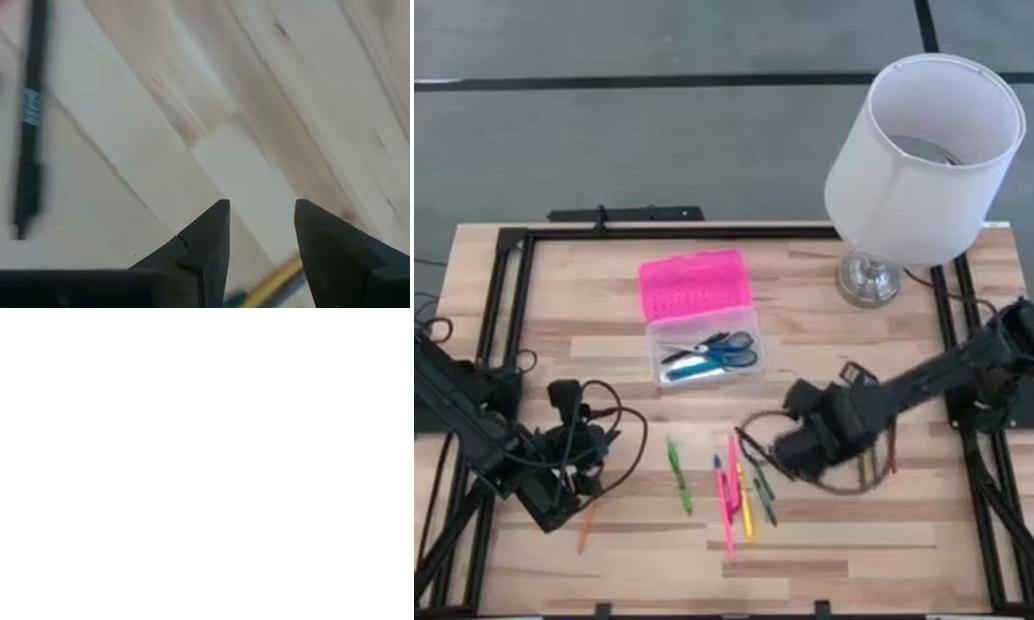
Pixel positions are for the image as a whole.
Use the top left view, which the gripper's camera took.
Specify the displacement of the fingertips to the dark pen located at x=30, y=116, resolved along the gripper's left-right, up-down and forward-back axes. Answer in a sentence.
Along the gripper's own axes, the dark pen located at x=30, y=116 is offset from the fingertips by 12.2 cm to the left, 2.4 cm up and 5.6 cm forward.
